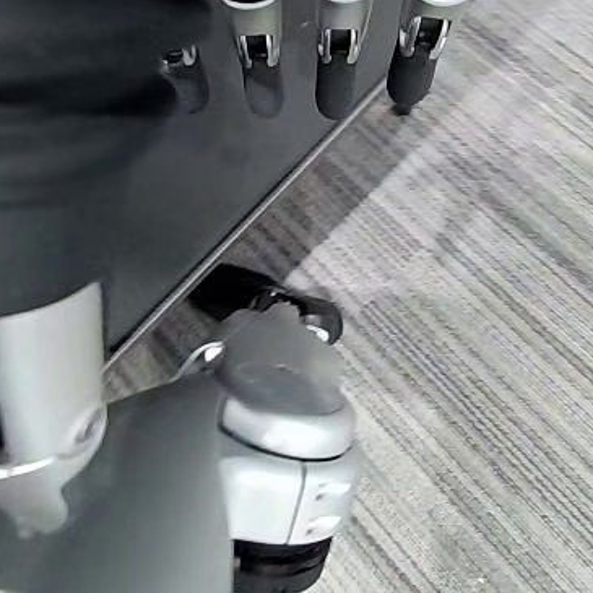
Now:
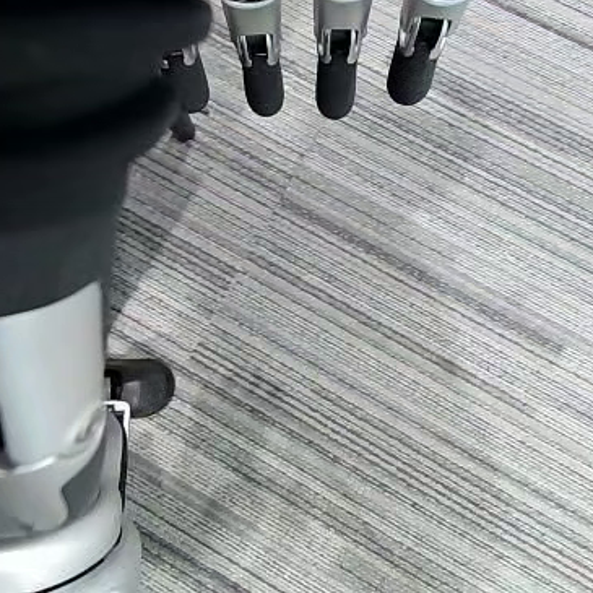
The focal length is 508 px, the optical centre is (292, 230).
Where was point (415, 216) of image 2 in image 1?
out of view
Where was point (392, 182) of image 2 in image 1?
out of view
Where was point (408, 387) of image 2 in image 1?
[568, 407]
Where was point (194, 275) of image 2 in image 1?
[380, 239]
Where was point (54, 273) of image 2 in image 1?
on the gripper
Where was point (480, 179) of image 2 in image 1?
out of view
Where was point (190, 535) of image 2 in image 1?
hidden
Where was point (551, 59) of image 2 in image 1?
out of view
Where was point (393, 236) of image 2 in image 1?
out of view
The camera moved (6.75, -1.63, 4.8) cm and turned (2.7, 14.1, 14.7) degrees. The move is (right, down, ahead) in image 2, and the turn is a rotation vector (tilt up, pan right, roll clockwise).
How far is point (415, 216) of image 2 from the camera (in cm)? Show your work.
Match in image 1: out of view, so can't triangulate
Estimated depth ≈ 55.8 cm
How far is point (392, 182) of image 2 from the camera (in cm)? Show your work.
Match in image 1: out of view, so can't triangulate
Estimated depth ≈ 56.6 cm
